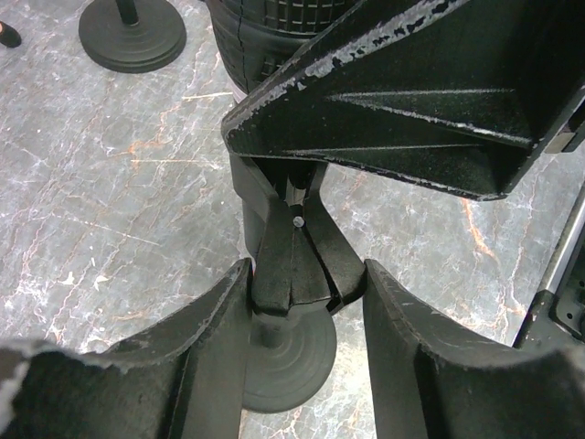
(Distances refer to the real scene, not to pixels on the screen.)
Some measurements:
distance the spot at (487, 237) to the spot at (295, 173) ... 32.7cm.
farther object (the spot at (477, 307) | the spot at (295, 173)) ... The spot at (477, 307).
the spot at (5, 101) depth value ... 39.8cm.
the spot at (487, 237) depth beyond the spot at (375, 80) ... 30.8cm.
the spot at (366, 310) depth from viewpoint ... 13.6cm.
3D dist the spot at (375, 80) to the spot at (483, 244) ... 35.7cm.
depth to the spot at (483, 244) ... 39.3cm.
